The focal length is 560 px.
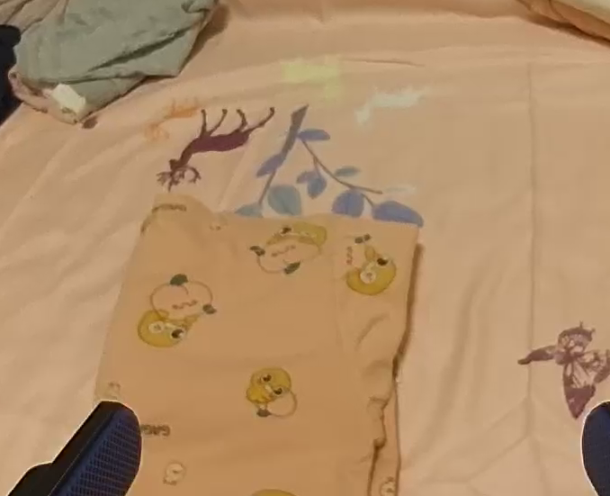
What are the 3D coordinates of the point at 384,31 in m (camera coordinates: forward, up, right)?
(0.597, 0.249, 0.087)

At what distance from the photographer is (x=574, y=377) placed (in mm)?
267

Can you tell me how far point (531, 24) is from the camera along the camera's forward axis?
1.784 feet

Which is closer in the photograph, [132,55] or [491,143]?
[491,143]

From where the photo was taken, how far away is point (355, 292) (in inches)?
12.13

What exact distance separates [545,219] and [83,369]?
0.333 meters

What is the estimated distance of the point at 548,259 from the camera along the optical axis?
32.7 cm

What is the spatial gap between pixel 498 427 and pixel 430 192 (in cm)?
19.0

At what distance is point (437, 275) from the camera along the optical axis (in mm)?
340

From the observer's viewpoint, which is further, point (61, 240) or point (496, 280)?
point (61, 240)

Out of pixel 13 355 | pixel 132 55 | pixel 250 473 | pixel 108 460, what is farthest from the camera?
pixel 132 55

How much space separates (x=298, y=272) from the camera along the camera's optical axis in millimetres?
324

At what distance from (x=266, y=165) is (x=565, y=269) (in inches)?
10.16

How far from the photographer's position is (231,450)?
0.875ft

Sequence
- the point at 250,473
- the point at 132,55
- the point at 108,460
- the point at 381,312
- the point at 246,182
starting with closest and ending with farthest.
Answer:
the point at 108,460, the point at 250,473, the point at 381,312, the point at 246,182, the point at 132,55

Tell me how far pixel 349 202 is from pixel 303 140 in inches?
3.85

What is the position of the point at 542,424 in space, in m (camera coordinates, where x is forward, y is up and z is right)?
(0.254, -0.091, 0.119)

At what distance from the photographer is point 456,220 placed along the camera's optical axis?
1.218 ft

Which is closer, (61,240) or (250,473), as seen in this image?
(250,473)

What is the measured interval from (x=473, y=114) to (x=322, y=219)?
18.6cm

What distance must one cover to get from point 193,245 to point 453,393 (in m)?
0.186

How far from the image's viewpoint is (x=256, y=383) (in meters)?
0.286

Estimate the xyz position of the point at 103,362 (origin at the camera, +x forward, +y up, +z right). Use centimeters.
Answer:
(32.0, -6.9, -12.5)
